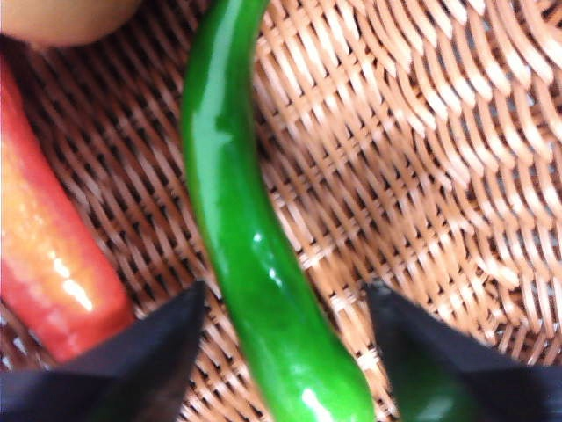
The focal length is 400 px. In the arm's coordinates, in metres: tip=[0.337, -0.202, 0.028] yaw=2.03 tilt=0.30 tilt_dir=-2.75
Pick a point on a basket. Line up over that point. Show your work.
Basket: pixel (421, 159)
Going straight down, the gripper lands at: (287, 292)
Gap right in the picture ≈ 0.046 m
Gap up in the picture ≈ 0.043 m
Picture right, in the arm's axes = (cos(yaw), sin(yaw)) = (cos(2.03), sin(2.03)) = (-0.443, 0.896)
Picture up, in the arm's axes = (-sin(yaw), cos(yaw)) = (-0.896, -0.443)
Move = gap right × picture right + gap up × picture up = 0.046 × (-0.443, 0.896) + 0.043 × (-0.896, -0.443) = (-0.059, 0.022) m
New position = tip + move = (0.337, -0.202) + (-0.059, 0.022) = (0.278, -0.180) m
Length of the move = √((-0.059)² + 0.022²) = 0.063 m
Lined up before the move (within 0.02 m)? 0.063 ≥ 0.02, so no
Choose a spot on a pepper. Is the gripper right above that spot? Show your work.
Pepper: pixel (241, 219)
Going straight down, the gripper lands at: (287, 292)
Gap right in the picture ≈ -0.013 m
Gap up in the picture ≈ 0.026 m
Picture right, in the arm's axes = (cos(yaw), sin(yaw)) = (cos(2.03), sin(2.03)) = (-0.443, 0.896)
Picture up, in the arm's axes = (-sin(yaw), cos(yaw)) = (-0.896, -0.443)
Move = gap right × picture right + gap up × picture up = -0.013 × (-0.443, 0.896) + 0.026 × (-0.896, -0.443) = (-0.018, -0.023) m
New position = tip + move = (0.337, -0.202) + (-0.018, -0.023) = (0.319, -0.225) m
Length of the move = √((-0.018)² + (-0.023)²) = 0.029 m
Lined up (within 0.02 m)? 0.029 ≥ 0.02, so no
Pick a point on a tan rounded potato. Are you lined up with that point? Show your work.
Tan rounded potato: pixel (61, 14)
Going straight down, the gripper lands at: (287, 292)
Gap right in the picture ≈ -0.050 m
Gap up in the picture ≈ 0.074 m
Picture right, in the arm's axes = (cos(yaw), sin(yaw)) = (cos(2.03), sin(2.03)) = (-0.443, 0.896)
Picture up, in the arm's axes = (-sin(yaw), cos(yaw)) = (-0.896, -0.443)
Move = gap right × picture right + gap up × picture up = -0.050 × (-0.443, 0.896) + 0.074 × (-0.896, -0.443) = (-0.044, -0.078) m
New position = tip + move = (0.337, -0.202) + (-0.044, -0.078) = (0.293, -0.280) m
Length of the move = √((-0.044)² + (-0.078)²) = 0.090 m
Lined up (within 0.02 m)? 0.090 ≥ 0.02, so no
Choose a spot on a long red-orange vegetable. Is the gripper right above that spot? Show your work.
Long red-orange vegetable: pixel (44, 245)
Going straight down, the gripper lands at: (287, 292)
Gap right in the picture ≈ -0.064 m
Gap up in the picture ≈ 0.020 m
Picture right, in the arm's axes = (cos(yaw), sin(yaw)) = (cos(2.03), sin(2.03)) = (-0.443, 0.896)
Picture up, in the arm's axes = (-sin(yaw), cos(yaw)) = (-0.896, -0.443)
Move = gap right × picture right + gap up × picture up = -0.064 × (-0.443, 0.896) + 0.020 × (-0.896, -0.443) = (0.010, -0.066) m
New position = tip + move = (0.337, -0.202) + (0.010, -0.066) = (0.347, -0.268) m
Length of the move = √(0.010² + (-0.066)²) = 0.067 m
Lined up (within 0.02 m)? 0.067 ≥ 0.02, so no
